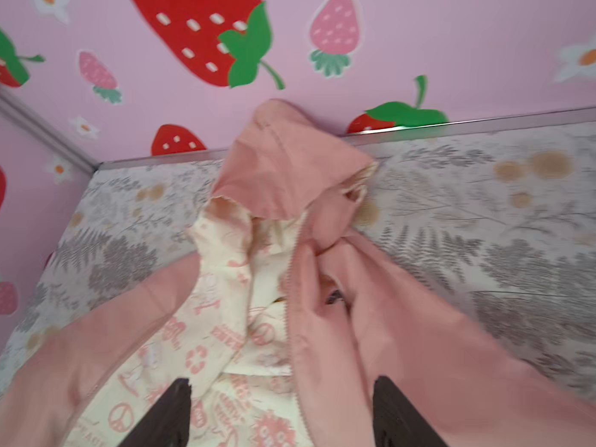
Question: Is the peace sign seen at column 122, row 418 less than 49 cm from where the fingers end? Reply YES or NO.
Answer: YES

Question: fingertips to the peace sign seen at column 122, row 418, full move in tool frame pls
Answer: left by 17.9 cm / down by 23.8 cm / forward by 14.3 cm

